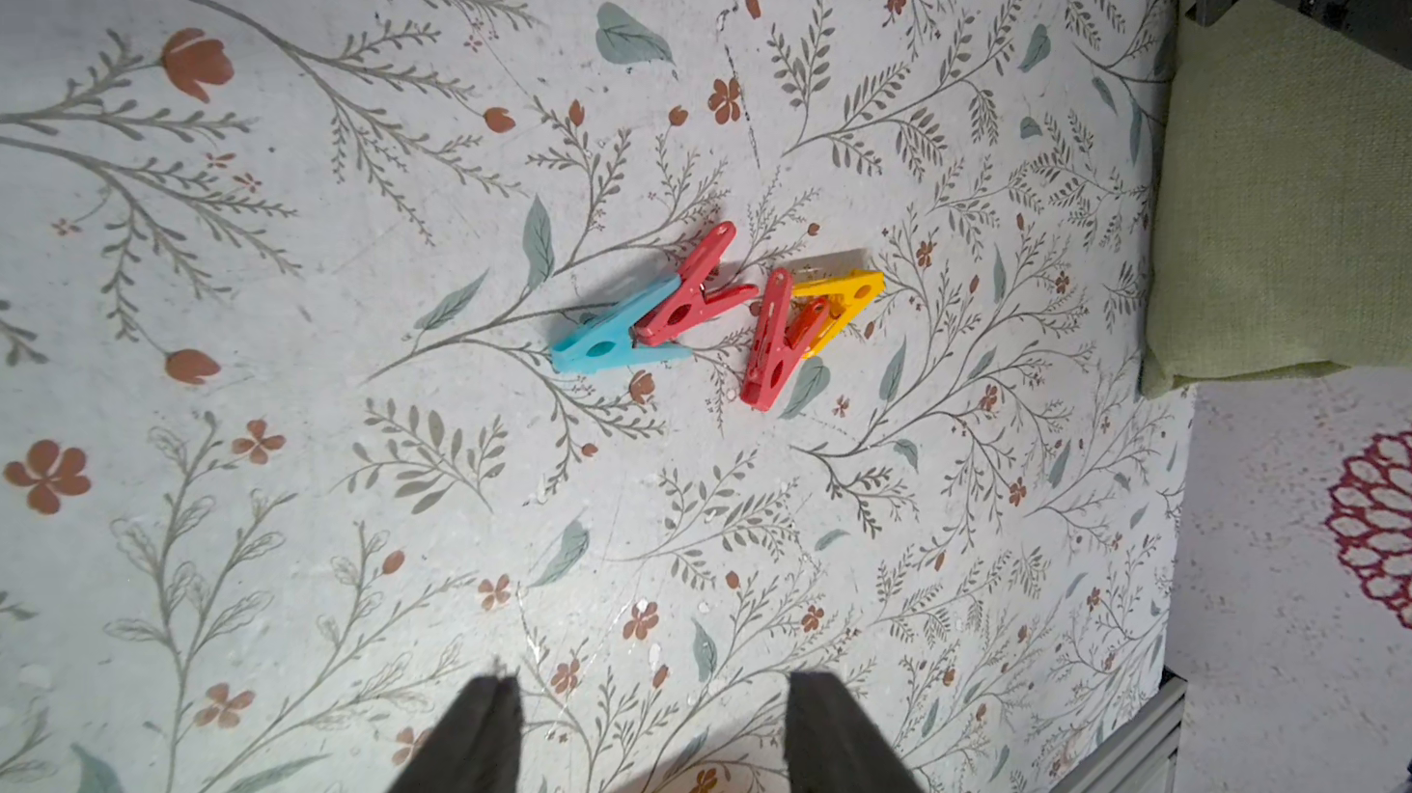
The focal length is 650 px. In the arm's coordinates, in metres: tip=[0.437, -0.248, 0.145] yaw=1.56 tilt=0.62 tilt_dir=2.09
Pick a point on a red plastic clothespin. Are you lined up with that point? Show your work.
Red plastic clothespin: pixel (691, 305)
Going straight down, the gripper lands at: (443, 438)
Error right in the image ≈ 0.091 m
Error up in the image ≈ 0.037 m
Image right, in the arm's axes = (cos(yaw), sin(yaw)) = (cos(1.56), sin(1.56)) = (0.011, 1.000)
Image up, in the arm's axes = (-sin(yaw), cos(yaw)) = (-1.000, 0.011)
Move = error right · image right + error up · image up = 0.091 · (0.011, 1.000) + 0.037 · (-1.000, 0.011) = (-0.036, 0.091) m
New position = tip + move = (0.437, -0.248) + (-0.036, 0.091) = (0.401, -0.157) m
Distance to move = √((-0.036)² + 0.091²) = 0.098 m
Lined up (within 0.02 m)? 0.098 ≥ 0.02, so no
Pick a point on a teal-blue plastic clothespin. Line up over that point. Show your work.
Teal-blue plastic clothespin: pixel (595, 349)
Going straight down, the gripper lands at: (443, 438)
Error right in the image ≈ 0.052 m
Error up in the image ≈ 0.024 m
Image right, in the arm's axes = (cos(yaw), sin(yaw)) = (cos(1.56), sin(1.56)) = (0.011, 1.000)
Image up, in the arm's axes = (-sin(yaw), cos(yaw)) = (-1.000, 0.011)
Move = error right · image right + error up · image up = 0.052 · (0.011, 1.000) + 0.024 · (-1.000, 0.011) = (-0.023, 0.052) m
New position = tip + move = (0.437, -0.248) + (-0.023, 0.052) = (0.414, -0.196) m
Distance to move = √((-0.023)² + 0.052²) = 0.057 m
Lined up before moving (within 0.02 m)? 0.057 ≥ 0.02, so no
